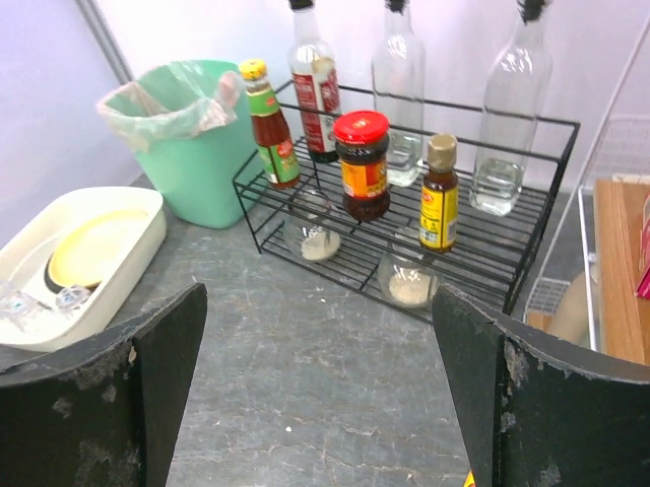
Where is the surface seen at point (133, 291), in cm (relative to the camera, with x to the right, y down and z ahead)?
(-34.8, 8.7, 72.4)

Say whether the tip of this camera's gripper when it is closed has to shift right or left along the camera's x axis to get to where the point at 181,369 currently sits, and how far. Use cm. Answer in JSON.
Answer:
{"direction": "left", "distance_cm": 4.2}

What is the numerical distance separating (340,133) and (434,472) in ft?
1.33

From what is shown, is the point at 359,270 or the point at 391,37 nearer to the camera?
the point at 391,37

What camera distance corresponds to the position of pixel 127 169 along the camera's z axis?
1.05m

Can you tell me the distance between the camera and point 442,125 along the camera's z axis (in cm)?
76.5

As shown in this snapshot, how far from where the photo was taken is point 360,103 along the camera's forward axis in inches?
31.54

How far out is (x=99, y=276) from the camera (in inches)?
29.07

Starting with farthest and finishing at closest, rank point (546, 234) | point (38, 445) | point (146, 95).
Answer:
1. point (146, 95)
2. point (546, 234)
3. point (38, 445)

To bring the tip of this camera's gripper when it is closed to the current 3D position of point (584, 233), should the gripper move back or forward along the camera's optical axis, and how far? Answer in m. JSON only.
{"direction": "forward", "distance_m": 0.207}

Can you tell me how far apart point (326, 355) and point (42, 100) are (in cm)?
79.8

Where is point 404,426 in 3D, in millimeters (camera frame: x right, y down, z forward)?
(102, 228, 492)

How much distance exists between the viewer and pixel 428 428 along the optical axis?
19.14 inches

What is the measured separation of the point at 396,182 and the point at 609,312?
0.35m

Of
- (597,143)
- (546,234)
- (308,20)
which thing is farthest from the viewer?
(546,234)

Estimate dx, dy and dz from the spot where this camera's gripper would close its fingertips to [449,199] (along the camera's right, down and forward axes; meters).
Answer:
(0.137, -0.066, 0.274)

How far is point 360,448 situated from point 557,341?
454mm

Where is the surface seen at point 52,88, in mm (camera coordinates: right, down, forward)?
(-582, -334, 843)

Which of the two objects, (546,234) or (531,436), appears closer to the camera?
(531,436)

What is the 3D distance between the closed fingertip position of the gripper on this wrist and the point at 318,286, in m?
0.52

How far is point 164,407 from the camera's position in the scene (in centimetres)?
10.9

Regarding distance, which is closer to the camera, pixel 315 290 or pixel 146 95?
pixel 315 290

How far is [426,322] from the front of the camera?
0.58 meters

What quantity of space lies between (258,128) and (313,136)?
0.331ft

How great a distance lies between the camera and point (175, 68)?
2.516 ft

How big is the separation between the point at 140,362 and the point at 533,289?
54.9 centimetres

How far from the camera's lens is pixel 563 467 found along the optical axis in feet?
0.24
